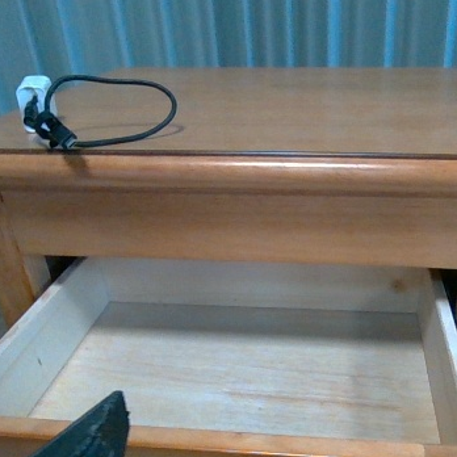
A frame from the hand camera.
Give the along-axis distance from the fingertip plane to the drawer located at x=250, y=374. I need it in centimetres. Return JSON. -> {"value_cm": 28.4}
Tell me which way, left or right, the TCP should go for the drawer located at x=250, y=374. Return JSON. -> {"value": "left"}
